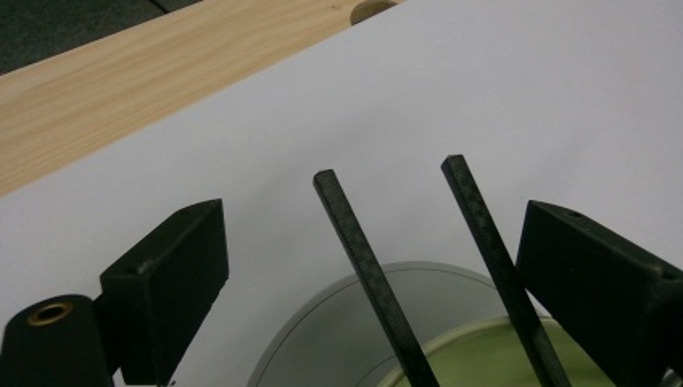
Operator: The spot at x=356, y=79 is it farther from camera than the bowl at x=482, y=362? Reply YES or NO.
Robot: YES
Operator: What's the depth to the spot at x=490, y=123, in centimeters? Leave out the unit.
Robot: 21.0
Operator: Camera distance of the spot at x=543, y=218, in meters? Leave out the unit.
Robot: 0.085
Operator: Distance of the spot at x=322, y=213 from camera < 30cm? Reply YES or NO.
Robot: YES
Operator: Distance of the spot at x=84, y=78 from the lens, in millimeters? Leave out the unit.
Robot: 217
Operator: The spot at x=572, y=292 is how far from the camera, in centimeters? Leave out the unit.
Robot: 7.7
